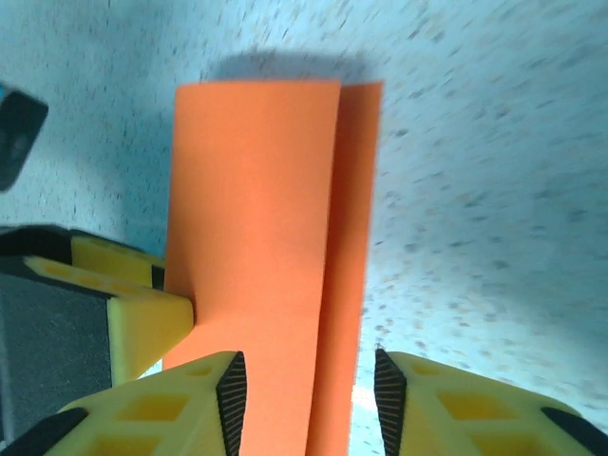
After going 8.8 centimeters forward, am I still short of the thin strip at (359, 218)? -> Nope.
left or right to line up w/ the thin strip at (359, 218)? -> Right.
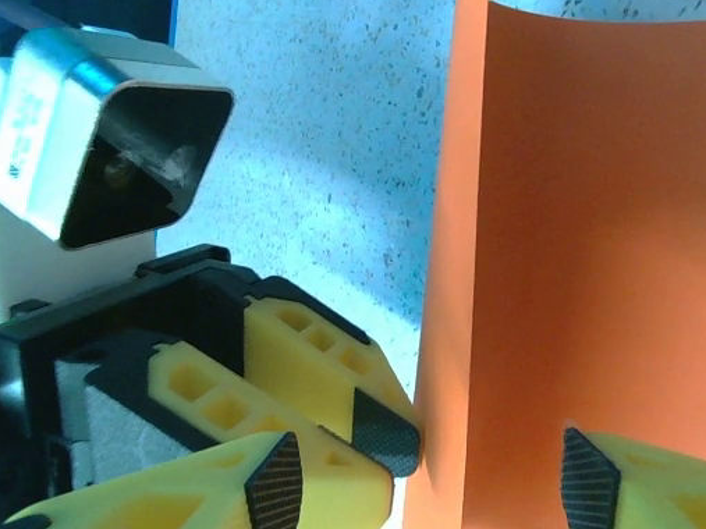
After going 3.8 centimeters forward, am I still short of the sheet at (645, 222)? -> Yep.
left or right to line up w/ the sheet at (645, 222)? -> Right.
